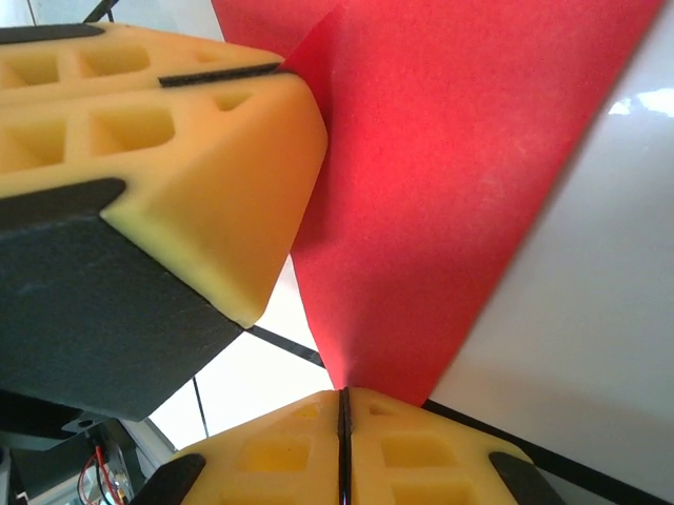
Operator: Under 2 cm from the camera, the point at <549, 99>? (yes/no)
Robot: no
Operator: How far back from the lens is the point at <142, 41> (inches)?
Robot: 2.8 in
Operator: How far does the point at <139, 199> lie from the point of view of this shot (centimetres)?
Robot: 4.7 cm
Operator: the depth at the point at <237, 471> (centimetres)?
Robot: 5.9 cm
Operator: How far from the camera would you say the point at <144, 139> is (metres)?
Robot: 0.061 m
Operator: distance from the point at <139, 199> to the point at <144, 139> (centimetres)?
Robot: 1.9 cm
